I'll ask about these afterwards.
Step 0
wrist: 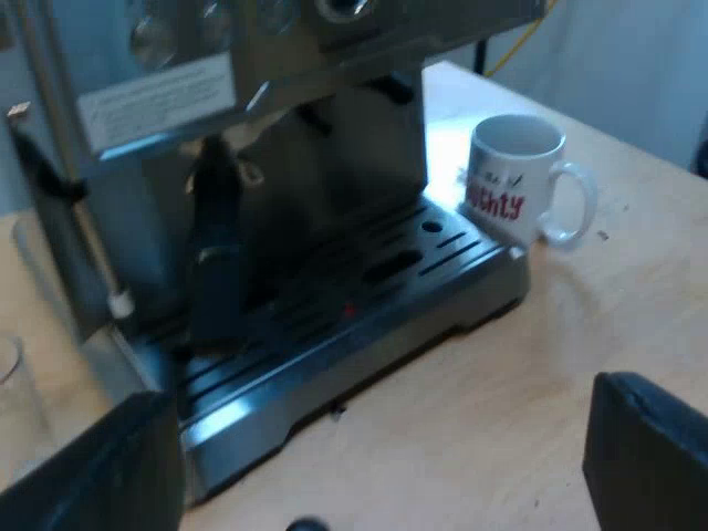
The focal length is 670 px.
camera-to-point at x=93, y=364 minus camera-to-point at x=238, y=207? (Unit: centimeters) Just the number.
12.1
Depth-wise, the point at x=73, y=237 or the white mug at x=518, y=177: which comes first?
point at x=73, y=237
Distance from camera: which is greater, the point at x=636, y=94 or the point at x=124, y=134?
point at x=636, y=94
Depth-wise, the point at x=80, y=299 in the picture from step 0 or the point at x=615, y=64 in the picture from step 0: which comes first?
point at x=80, y=299 in the picture from step 0
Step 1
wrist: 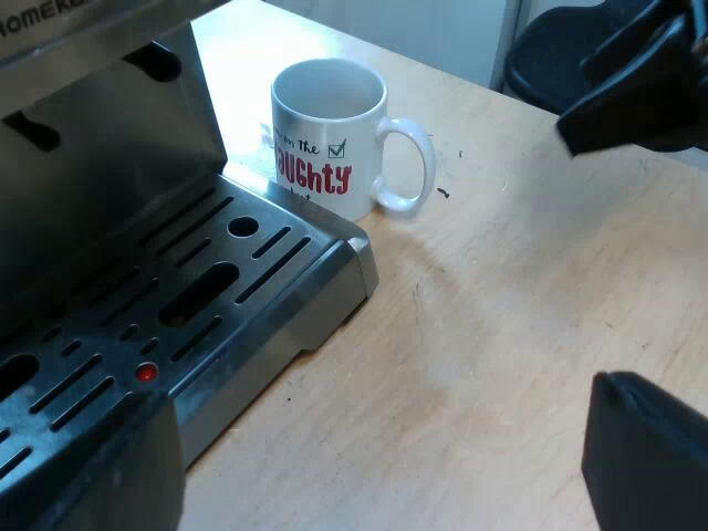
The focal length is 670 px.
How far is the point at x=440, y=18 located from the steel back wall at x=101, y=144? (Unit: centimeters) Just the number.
115.5
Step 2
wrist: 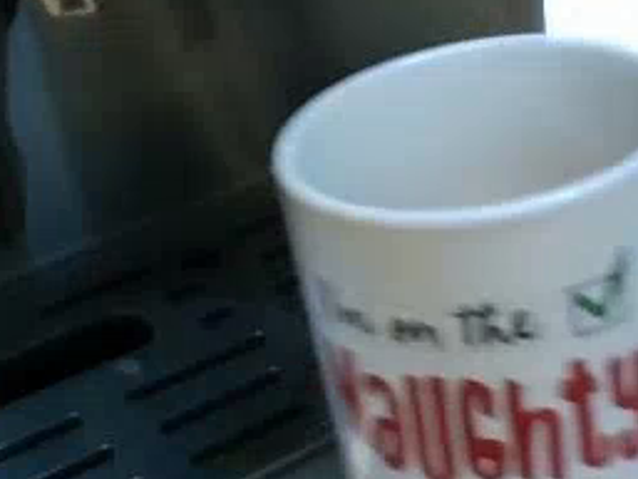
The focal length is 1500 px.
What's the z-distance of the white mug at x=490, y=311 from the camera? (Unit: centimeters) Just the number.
26.2
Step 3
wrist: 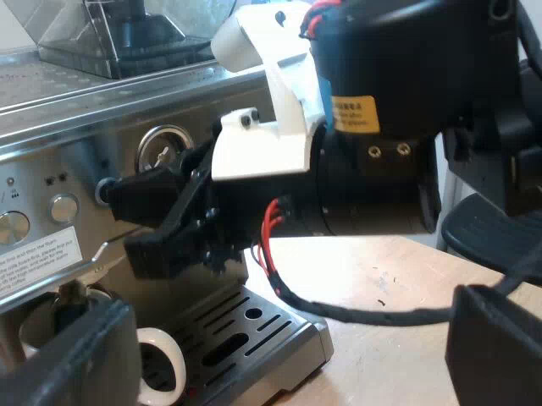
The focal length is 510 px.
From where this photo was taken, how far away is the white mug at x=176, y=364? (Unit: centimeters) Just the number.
40.3
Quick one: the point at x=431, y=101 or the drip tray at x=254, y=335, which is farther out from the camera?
drip tray at x=254, y=335
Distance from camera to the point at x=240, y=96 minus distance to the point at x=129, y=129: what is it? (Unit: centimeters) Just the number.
5.7
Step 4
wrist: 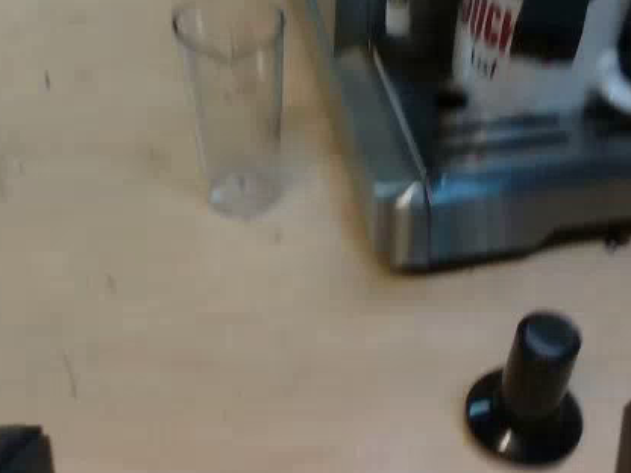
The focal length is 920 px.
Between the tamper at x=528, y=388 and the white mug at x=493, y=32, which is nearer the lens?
tamper
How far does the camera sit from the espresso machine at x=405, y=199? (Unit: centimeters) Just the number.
43.2
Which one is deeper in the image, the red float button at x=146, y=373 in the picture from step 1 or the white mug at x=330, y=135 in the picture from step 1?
white mug
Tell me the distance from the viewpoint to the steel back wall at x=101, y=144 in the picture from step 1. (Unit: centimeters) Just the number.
36.5
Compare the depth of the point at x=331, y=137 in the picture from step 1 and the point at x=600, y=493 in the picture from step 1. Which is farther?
point at x=331, y=137 in the picture from step 1
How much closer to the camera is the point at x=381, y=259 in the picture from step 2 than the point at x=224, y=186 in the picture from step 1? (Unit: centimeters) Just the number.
17.6
